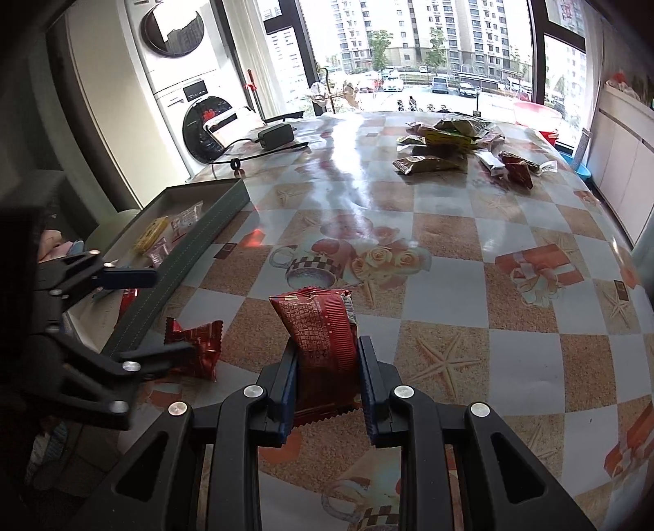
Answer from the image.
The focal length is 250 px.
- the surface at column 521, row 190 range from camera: 24.1 cm.
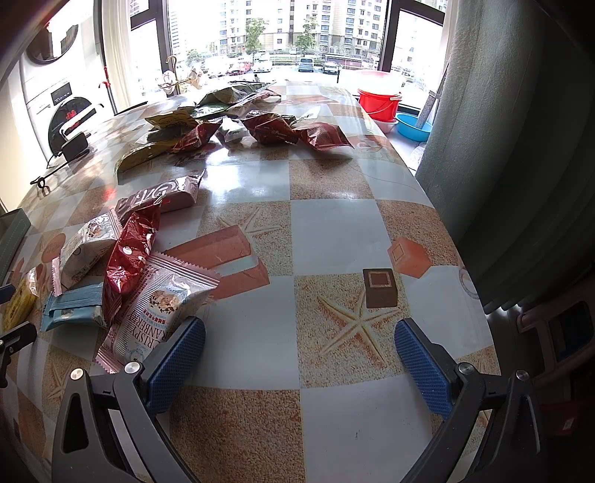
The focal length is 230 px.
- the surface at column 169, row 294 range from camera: 10.1 cm.
